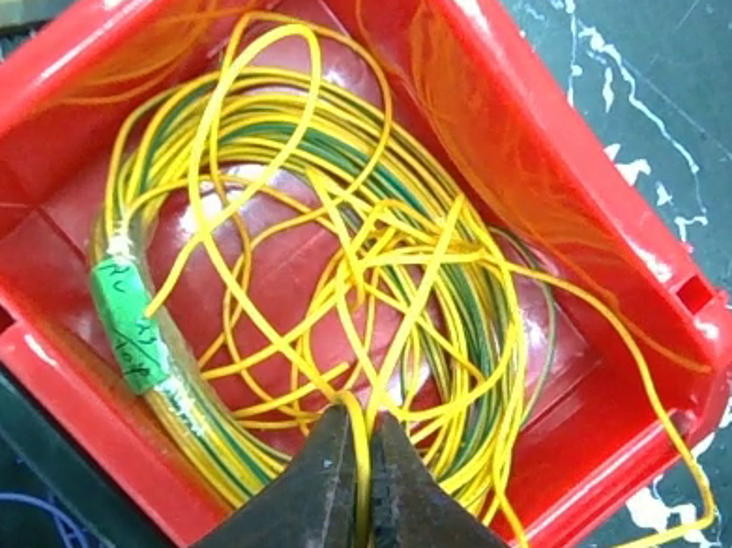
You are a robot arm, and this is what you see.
- From the camera, how far is the spot at pixel (495, 232) (centimetres)? Round it. Answer in a sentence.
- That's 23cm.
- depth of the spot at pixel (337, 496)
[centimetres] Round it. Answer in a sentence.
- I'd say 10cm.
- Please tell me the depth of the spot at pixel (525, 19) as seen from the camera. [centimetres] Round it. Answer in a sentence.
- It's about 24cm away.
- Distance of the spot at pixel (70, 343) from camera < 30cm? Write 1 for yes and 0 for no.
- 1
- How far does the camera sit from the spot at pixel (311, 100) (centimetres)? Round it. Tell me briefly.
- Somewhere near 22cm.
- Quick one: depth of the spot at pixel (414, 216) (centimetres)? Round it. Tell me briefly.
- Maybe 23cm.
- I want to know how far the spot at pixel (261, 423) is from the camera. [centimetres] Round it. Tell me briefly.
- Looks like 22cm.
